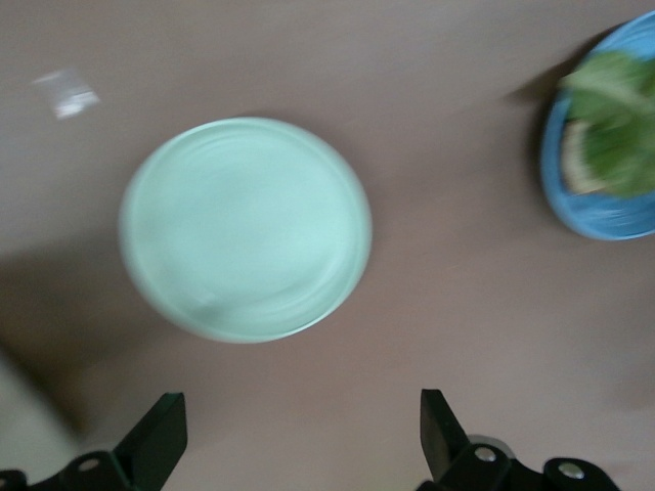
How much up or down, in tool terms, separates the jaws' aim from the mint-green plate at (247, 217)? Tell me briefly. Around 74 millimetres up, I think.
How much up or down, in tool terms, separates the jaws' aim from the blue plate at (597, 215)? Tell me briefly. Around 76 millimetres up, I think.
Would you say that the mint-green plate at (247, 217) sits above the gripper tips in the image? Yes.
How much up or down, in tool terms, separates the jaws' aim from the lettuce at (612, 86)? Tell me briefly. Around 177 millimetres up, I think.
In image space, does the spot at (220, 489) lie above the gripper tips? No.
